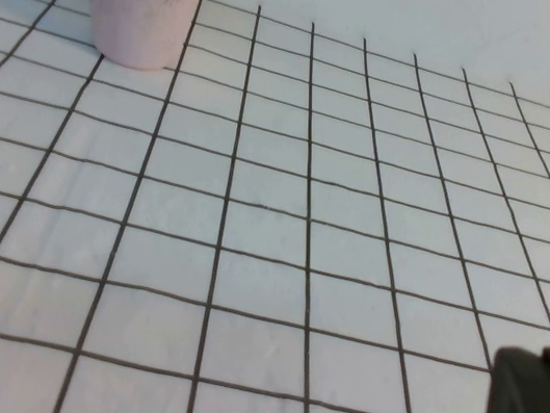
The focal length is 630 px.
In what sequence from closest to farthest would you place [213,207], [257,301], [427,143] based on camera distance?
[257,301], [213,207], [427,143]

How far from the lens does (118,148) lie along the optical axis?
1.073ft

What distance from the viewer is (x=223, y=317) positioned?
0.271 meters

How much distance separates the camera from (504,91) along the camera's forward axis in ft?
1.698

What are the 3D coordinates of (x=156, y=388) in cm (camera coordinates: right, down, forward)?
(-4.5, 6.9, 23.9)

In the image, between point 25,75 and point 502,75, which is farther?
point 502,75

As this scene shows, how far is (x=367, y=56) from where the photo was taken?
0.485 m

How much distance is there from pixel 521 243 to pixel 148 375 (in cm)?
24.1

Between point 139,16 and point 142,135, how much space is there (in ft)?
0.232

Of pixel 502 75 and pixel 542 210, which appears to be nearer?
pixel 542 210

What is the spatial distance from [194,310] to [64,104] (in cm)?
14.3

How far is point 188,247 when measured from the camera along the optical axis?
29.4 centimetres

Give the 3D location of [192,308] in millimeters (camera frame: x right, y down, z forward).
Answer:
(-35, 44, 270)

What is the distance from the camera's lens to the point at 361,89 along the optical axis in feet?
1.468

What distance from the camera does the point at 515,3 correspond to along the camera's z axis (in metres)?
0.490

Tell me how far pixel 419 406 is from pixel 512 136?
26.6 centimetres

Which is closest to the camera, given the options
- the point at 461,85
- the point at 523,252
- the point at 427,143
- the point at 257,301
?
the point at 257,301

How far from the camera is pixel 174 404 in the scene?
0.236 m

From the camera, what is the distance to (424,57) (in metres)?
0.514

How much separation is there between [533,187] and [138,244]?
0.277 m

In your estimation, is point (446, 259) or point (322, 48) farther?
point (322, 48)

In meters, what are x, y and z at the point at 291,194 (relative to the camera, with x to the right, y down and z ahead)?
(0.009, -0.007, 0.344)

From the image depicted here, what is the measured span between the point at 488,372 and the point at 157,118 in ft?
0.715
